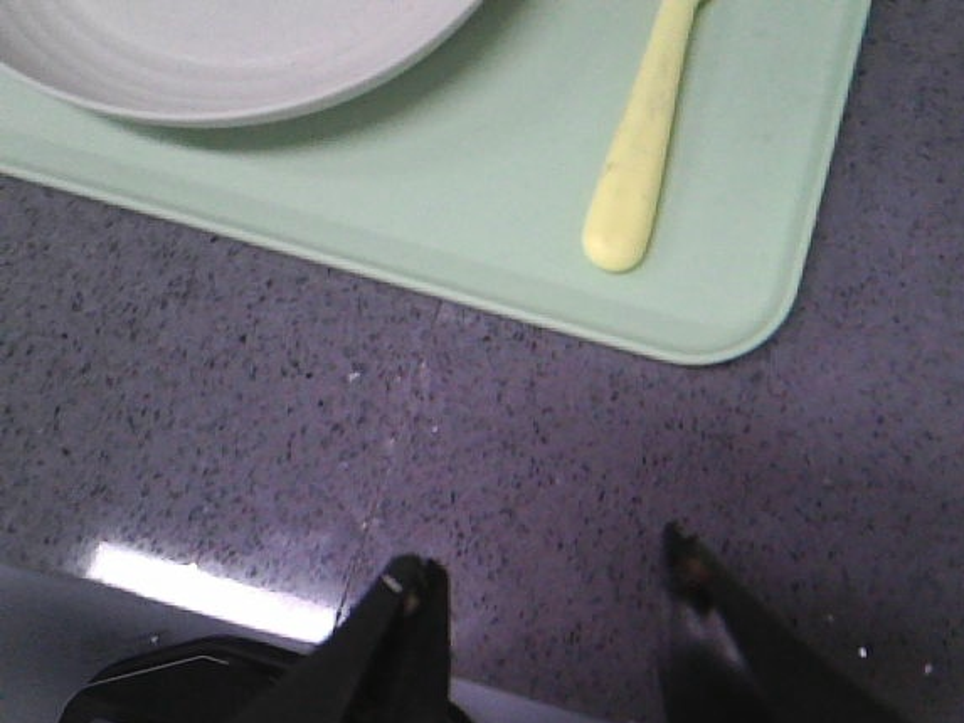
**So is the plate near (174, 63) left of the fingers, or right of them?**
left

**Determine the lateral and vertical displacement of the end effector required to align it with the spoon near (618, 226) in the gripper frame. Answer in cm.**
right by 2.4 centimeters; up by 2.3 centimeters

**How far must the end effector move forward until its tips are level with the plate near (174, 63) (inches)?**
about 8.5 inches

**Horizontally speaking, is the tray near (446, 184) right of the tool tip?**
nope

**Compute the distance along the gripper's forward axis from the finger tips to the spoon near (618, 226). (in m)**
about 0.178 meters

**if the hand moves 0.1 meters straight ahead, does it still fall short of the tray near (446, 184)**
yep

